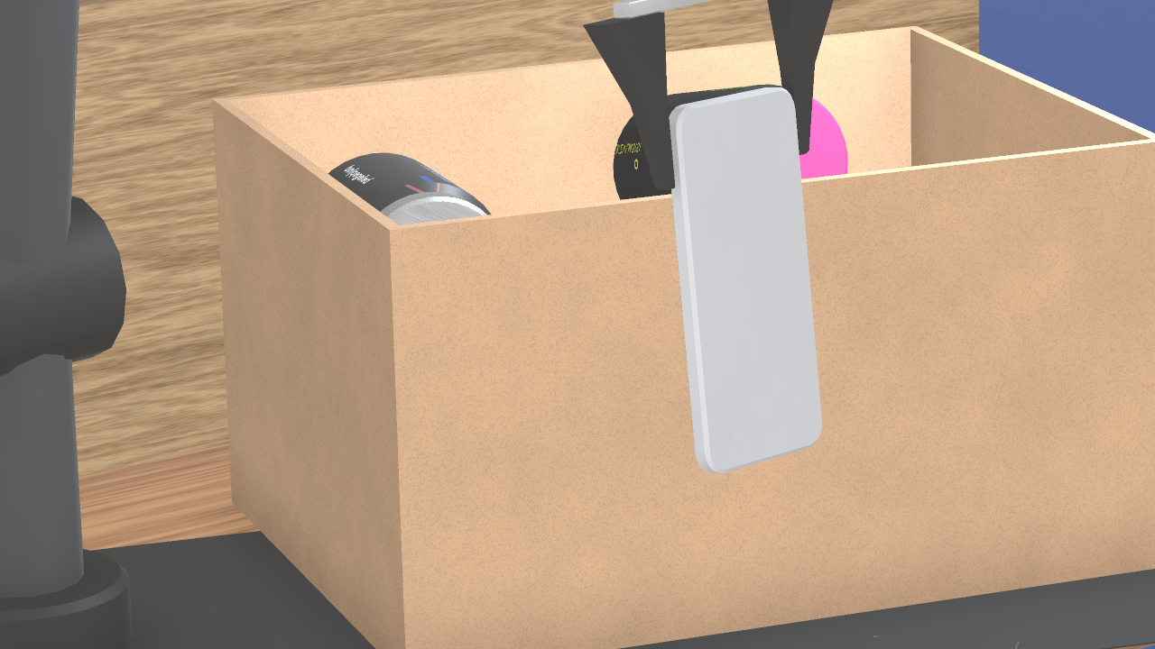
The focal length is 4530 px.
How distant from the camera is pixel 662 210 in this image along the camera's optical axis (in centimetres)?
212.8

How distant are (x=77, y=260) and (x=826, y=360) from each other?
14.21 inches

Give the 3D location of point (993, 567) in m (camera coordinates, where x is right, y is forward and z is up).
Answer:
(0.205, 2.237, -0.120)

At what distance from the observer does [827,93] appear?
2.469 m

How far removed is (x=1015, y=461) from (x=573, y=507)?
9.11 inches

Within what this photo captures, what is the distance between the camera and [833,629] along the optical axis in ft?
7.202

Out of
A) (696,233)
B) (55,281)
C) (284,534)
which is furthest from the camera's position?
(284,534)

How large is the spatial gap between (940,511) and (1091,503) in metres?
0.082

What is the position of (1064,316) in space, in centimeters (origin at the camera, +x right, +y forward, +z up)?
(23.8, 221.6, 0.4)

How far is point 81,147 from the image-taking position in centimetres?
263.5

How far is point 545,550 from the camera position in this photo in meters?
2.150

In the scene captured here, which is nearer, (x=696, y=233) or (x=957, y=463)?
(x=696, y=233)

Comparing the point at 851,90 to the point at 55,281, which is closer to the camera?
the point at 55,281

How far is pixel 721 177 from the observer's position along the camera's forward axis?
5.706ft

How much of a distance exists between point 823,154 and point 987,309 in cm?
14.1

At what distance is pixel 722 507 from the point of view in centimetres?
217.7

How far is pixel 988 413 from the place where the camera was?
87.21 inches
